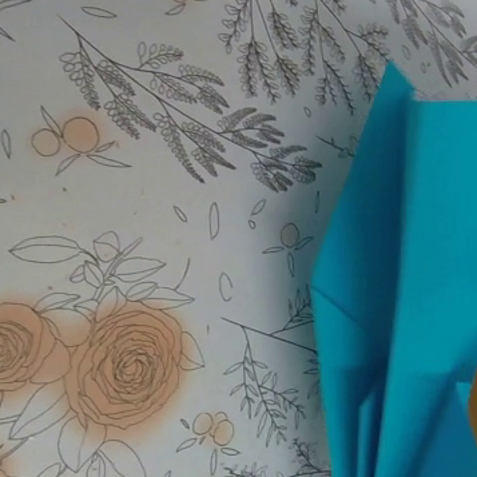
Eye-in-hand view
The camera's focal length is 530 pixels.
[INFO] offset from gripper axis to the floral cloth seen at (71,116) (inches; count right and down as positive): (-1.6, -0.9)
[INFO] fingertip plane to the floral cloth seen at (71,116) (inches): 3.4
